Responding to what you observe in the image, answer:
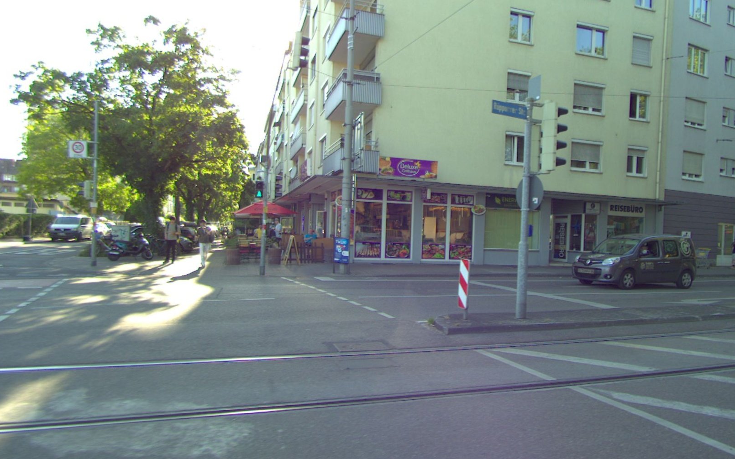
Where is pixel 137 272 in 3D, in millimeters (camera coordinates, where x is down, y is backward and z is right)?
(1226, -13443, -6903)

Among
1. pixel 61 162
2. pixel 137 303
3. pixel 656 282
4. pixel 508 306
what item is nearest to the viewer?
pixel 137 303

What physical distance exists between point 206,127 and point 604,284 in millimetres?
15226

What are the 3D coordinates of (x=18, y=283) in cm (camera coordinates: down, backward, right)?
(117, -1016, -794)

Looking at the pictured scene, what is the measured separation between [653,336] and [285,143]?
34.5 meters

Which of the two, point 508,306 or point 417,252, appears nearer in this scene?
point 508,306

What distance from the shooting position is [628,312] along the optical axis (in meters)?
8.20

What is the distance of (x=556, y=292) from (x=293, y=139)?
2307 centimetres

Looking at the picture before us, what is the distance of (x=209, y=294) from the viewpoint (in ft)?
30.9

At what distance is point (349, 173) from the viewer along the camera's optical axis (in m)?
18.5

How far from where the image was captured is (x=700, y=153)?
25259 millimetres

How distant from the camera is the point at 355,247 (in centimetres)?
1885

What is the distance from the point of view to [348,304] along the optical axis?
8767 mm

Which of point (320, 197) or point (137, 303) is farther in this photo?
point (320, 197)

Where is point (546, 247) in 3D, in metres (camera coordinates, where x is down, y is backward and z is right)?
(0.95, -24.33, 9.65)

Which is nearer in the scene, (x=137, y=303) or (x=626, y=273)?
(x=137, y=303)

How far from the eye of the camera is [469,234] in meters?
20.4

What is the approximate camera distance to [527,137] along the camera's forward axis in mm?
7773

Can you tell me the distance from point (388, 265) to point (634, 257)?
27.3 ft

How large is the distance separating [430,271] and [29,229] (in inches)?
1377

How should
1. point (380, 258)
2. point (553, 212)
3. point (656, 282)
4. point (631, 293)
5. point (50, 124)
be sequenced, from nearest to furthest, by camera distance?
1. point (631, 293)
2. point (656, 282)
3. point (380, 258)
4. point (553, 212)
5. point (50, 124)

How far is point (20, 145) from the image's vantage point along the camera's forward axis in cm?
5045

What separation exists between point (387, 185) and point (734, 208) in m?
22.4
